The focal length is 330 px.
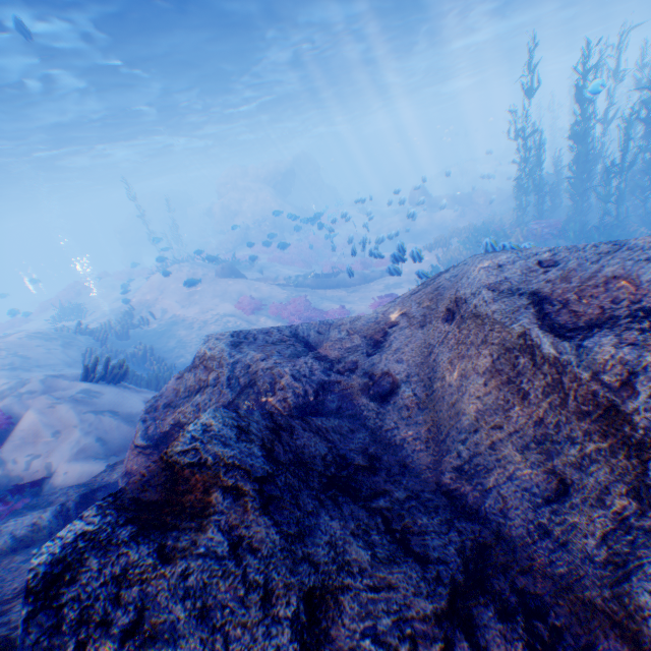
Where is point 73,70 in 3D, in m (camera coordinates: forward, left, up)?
(14.54, 11.25, 11.38)

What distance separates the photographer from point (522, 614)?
216 centimetres

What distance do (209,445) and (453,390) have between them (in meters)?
2.47

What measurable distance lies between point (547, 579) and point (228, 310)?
15.8 metres

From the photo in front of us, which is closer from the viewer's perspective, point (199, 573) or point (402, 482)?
point (199, 573)

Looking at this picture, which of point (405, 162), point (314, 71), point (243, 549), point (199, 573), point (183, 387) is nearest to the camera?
point (199, 573)

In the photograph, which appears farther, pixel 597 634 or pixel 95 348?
pixel 95 348

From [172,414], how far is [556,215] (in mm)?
21207

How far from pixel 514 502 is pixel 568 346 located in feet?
4.64

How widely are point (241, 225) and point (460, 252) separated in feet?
66.8

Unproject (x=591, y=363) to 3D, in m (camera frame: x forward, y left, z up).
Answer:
(2.69, -2.20, -0.32)

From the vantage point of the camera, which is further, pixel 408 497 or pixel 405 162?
pixel 405 162

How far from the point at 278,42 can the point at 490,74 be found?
3837 cm

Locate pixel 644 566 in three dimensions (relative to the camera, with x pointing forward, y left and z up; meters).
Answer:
(2.17, -2.13, -1.60)

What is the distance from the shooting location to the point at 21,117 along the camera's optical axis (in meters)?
17.8

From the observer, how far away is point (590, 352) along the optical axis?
2.71 m

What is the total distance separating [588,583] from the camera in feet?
7.55

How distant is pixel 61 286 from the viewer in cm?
6081

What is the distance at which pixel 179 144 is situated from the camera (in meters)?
34.3

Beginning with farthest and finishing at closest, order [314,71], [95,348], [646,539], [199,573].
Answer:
[314,71] → [95,348] → [646,539] → [199,573]

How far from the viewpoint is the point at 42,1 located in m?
10.1

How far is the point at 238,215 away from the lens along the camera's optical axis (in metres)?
32.7

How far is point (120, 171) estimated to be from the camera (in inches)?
1569
